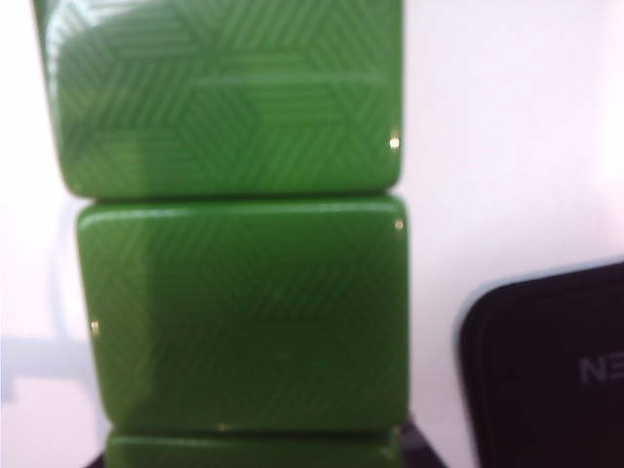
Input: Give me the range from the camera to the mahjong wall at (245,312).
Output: That's 2.3 in.
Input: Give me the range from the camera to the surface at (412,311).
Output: That's 4.1 in.
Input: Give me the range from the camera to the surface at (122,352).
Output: That's 2.4 in.
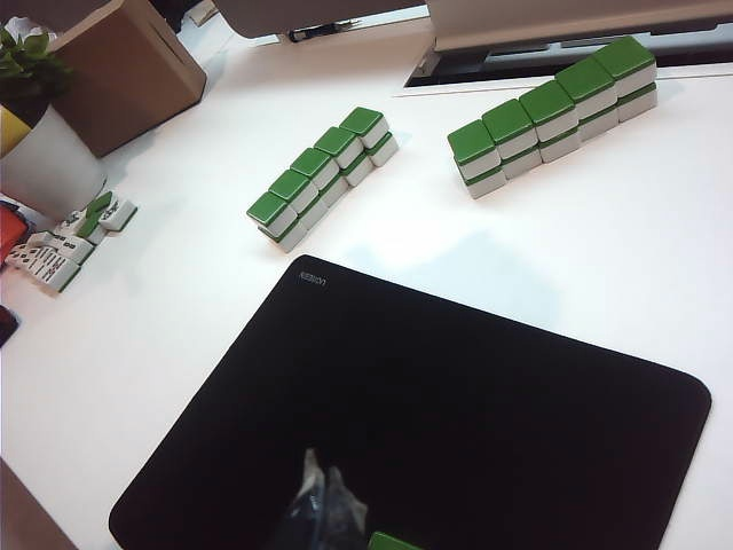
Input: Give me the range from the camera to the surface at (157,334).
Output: That's 22.0 in.
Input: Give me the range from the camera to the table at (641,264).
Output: That's 13.9 in.
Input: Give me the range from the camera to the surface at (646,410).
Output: That's 11.7 in.
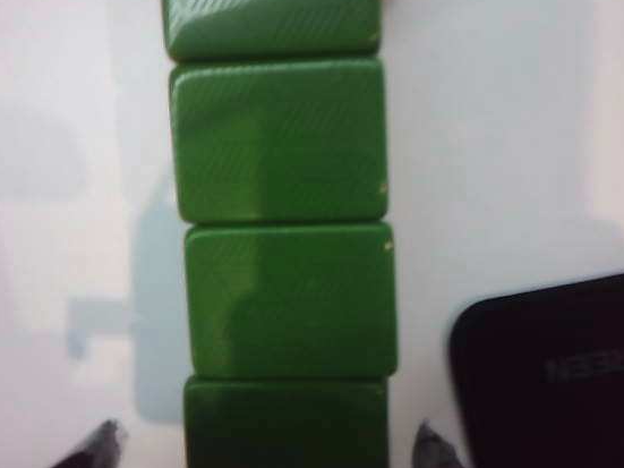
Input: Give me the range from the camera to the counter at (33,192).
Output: That's 6.1 in.
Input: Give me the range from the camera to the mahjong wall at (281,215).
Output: That's 4.1 in.
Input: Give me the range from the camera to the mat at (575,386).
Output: That's 5.6 in.
